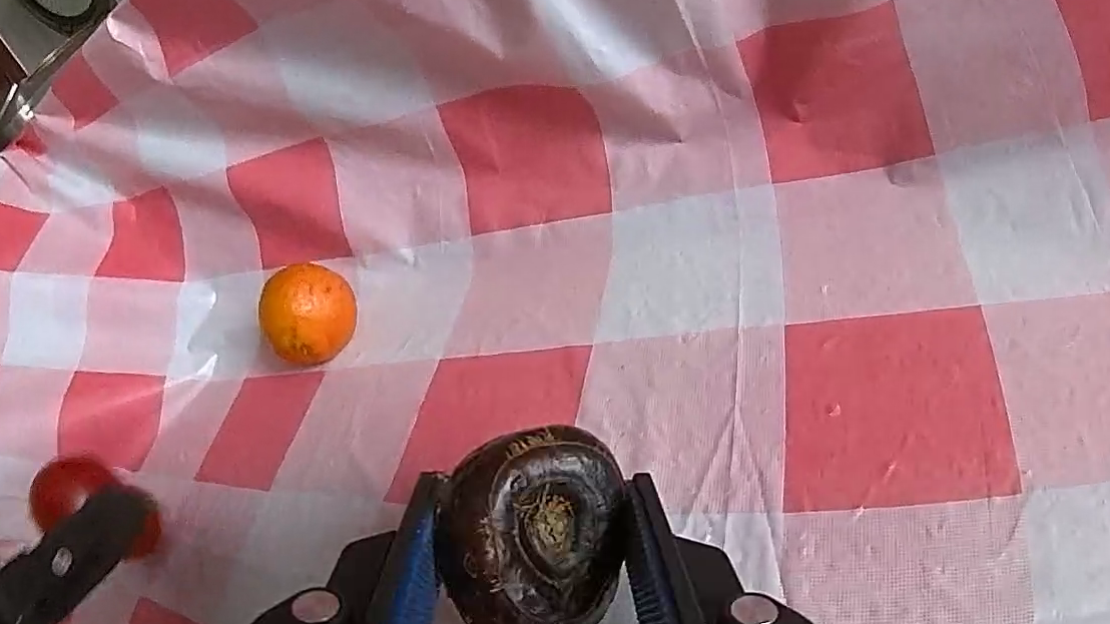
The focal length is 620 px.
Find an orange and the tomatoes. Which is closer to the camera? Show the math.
Orange: pixel (308, 315), depth ≈ 22.0 cm
Tomatoes: pixel (63, 486), depth ≈ 15.0 cm
Compare the depths: 15.0 < 22.0
Closer: tomatoes
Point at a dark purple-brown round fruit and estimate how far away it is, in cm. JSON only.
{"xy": [535, 537], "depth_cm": 10.3}
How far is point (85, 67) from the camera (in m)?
0.225
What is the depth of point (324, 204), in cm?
24.8
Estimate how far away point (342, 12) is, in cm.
18.1
